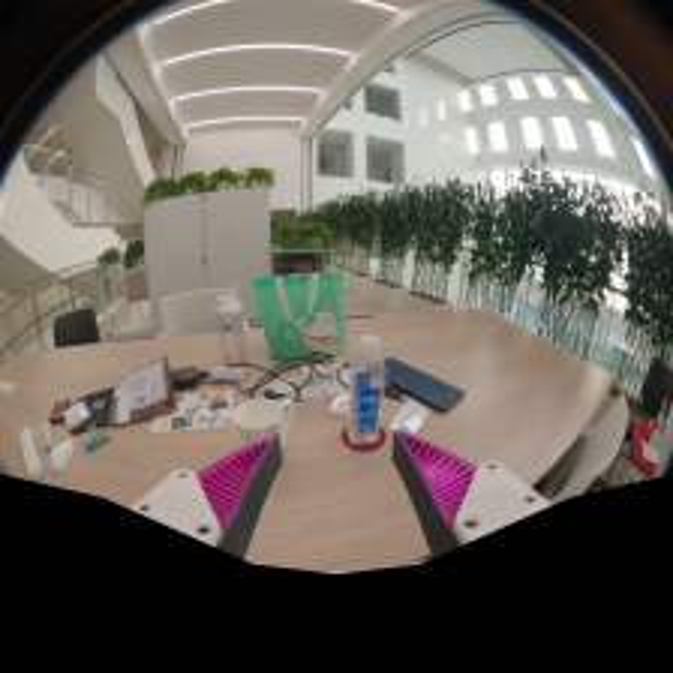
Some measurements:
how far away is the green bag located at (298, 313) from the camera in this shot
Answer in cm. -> 77.0
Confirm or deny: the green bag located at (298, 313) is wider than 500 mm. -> Nope
